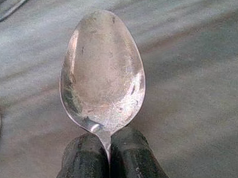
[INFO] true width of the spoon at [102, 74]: 4.3 centimeters
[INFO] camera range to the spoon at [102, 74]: 11.6 centimeters
